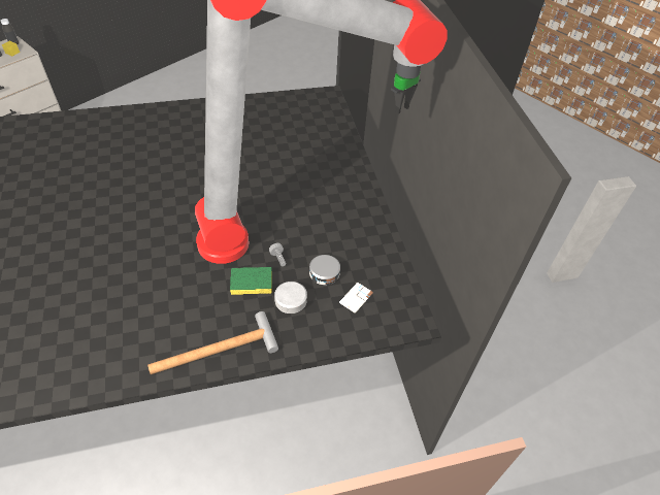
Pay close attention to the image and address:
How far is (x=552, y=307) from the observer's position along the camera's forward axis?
264.1cm

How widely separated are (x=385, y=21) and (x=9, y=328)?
116.8 cm

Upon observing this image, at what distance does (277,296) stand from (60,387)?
0.549 m

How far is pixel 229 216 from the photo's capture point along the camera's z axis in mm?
1476

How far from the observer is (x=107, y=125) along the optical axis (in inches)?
75.92

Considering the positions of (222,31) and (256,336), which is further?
(256,336)

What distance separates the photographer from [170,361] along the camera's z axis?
52.90 inches

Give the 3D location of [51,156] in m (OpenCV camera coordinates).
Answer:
(-0.894, -0.293, 1.818)

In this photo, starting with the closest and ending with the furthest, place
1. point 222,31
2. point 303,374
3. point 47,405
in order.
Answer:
point 222,31 → point 47,405 → point 303,374

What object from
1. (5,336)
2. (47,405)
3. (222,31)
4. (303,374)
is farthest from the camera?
(303,374)

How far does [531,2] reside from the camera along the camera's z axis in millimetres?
2198

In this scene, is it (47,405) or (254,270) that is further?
(254,270)

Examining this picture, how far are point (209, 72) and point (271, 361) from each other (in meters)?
0.688

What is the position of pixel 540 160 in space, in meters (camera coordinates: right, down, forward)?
(0.420, -0.174, 1.096)

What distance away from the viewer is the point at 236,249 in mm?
1559

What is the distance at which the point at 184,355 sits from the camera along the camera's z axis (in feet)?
4.445

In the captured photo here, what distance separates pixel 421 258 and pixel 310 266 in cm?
51.3

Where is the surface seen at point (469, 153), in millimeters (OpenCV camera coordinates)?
(355, -240, 1404)

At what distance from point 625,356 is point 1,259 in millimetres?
2469

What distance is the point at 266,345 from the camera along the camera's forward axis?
4.556 feet

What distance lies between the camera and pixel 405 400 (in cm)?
231.4

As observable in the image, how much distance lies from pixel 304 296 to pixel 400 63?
63.3 cm
